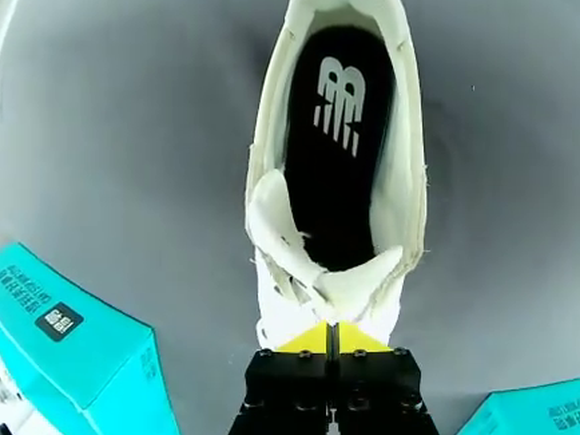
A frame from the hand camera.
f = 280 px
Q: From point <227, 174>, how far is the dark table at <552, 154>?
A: 28.5 centimeters
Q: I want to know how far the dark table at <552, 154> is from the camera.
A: 16.3 centimeters
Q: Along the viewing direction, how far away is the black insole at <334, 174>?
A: 17.2 centimeters
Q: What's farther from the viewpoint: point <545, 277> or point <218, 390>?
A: Point <218, 390>
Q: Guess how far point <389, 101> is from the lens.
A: 14.9 centimeters
